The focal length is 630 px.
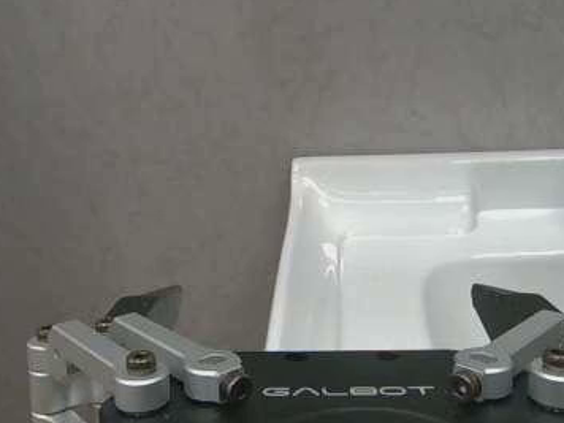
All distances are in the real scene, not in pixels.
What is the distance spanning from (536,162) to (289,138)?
297mm

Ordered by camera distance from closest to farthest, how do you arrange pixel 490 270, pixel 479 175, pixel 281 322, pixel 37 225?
1. pixel 281 322
2. pixel 490 270
3. pixel 479 175
4. pixel 37 225

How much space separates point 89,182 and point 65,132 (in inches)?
2.87

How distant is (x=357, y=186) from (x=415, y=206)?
0.07 m

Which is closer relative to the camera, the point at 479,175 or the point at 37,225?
the point at 479,175

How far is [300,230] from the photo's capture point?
2.176ft

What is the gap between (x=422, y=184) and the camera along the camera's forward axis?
738 mm

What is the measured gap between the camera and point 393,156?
75.7 centimetres

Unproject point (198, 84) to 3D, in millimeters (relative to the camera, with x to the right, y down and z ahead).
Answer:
(-100, -154, 746)

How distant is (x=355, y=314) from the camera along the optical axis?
25.05 inches

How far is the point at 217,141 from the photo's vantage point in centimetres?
77.7

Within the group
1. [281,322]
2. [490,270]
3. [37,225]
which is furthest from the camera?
[37,225]

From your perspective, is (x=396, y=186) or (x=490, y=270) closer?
(x=490, y=270)

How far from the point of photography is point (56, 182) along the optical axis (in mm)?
822

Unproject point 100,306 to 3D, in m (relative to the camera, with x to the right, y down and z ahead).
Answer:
(-0.254, 0.131, 0.892)

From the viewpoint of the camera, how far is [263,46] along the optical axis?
718mm

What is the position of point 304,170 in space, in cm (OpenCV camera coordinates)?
(2.8, -5.1, 75.3)

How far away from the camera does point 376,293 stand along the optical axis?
656 mm

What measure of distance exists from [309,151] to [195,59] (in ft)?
0.58

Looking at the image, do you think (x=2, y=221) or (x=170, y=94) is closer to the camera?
(x=170, y=94)

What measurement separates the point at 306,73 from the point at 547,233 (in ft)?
1.09

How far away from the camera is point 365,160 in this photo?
0.75 meters

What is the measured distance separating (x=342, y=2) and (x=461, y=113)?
194 mm
